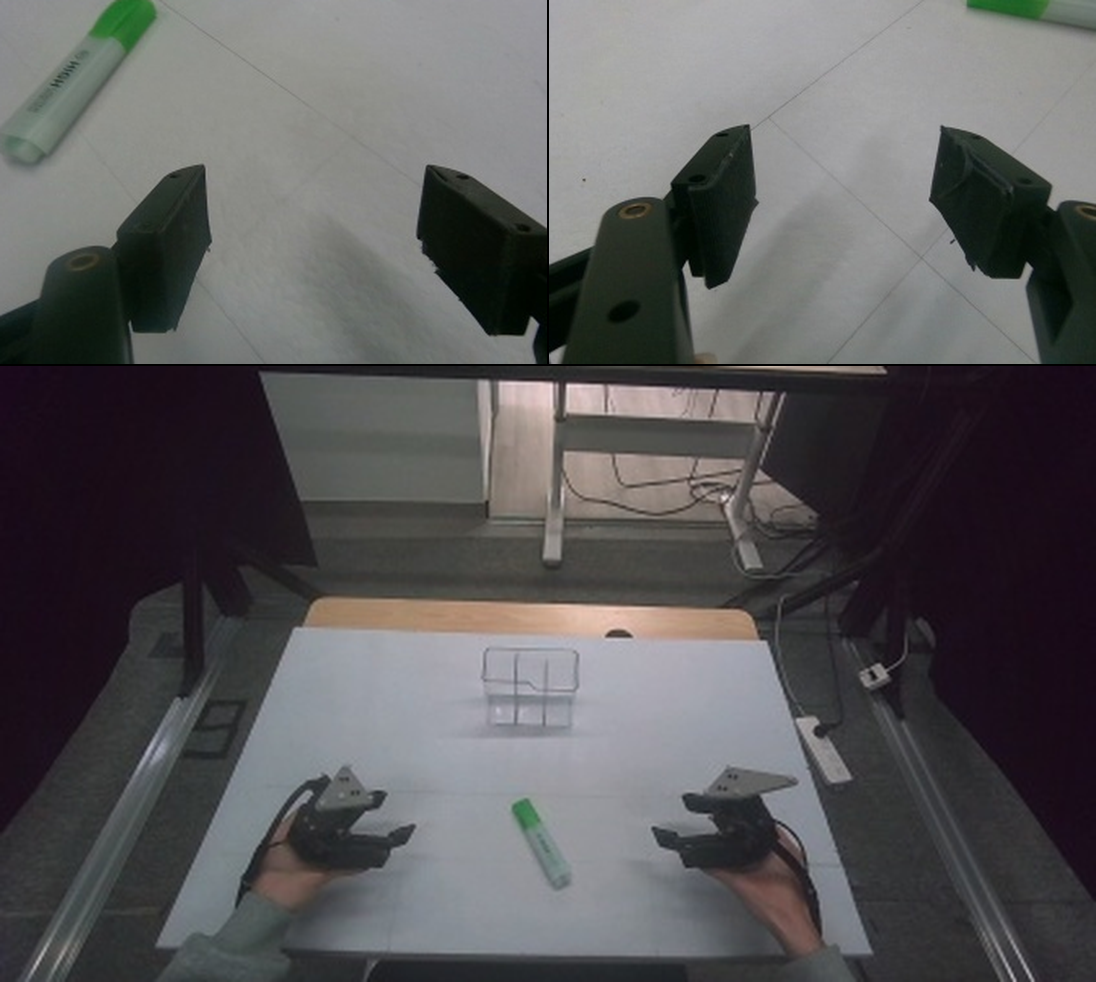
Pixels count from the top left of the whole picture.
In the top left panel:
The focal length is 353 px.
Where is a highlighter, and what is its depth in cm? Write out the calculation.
Pixel: (73, 76)
Endpoints: (9, 159), (150, 0)
Span in pixels = sqrt((150 - 9)^2 + (159 - 0)^2) = 213 px
Physical span: about 12.1 cm
Depth = focal length * physical span / span in pixels = 353 * 12.1 / 213 = 20.1 cm
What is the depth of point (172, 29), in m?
0.221
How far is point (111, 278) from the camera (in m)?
0.060
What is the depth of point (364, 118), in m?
0.176
